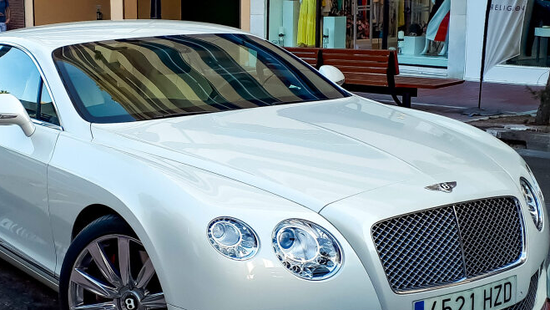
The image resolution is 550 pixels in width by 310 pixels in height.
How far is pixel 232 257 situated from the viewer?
10.8ft

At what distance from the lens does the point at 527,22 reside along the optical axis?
16315 mm

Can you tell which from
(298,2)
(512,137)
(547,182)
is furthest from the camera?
(298,2)

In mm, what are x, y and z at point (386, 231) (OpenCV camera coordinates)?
(396, 273, 3389)

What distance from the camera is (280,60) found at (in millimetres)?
5396

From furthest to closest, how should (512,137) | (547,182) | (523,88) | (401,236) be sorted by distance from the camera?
(523,88), (512,137), (547,182), (401,236)

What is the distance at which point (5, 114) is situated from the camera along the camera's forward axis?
439 cm

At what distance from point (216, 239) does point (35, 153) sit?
1.45 m

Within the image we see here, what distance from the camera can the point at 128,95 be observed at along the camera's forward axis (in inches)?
180

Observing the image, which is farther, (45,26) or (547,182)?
(547,182)

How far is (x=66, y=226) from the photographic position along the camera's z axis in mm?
4113

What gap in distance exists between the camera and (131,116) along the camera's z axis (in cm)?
440

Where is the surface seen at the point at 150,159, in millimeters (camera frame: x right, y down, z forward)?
(-515, 17, 3813)

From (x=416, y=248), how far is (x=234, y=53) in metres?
2.14

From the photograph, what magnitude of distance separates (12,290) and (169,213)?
217 centimetres

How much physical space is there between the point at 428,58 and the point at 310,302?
15289 millimetres

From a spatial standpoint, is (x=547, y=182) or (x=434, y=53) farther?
(x=434, y=53)

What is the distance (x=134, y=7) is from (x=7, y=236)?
2186cm

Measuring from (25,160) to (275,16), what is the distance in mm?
16828

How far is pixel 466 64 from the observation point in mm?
17186

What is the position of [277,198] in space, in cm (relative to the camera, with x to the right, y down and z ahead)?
(1, 16, 345)

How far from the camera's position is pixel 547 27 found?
16.3 meters
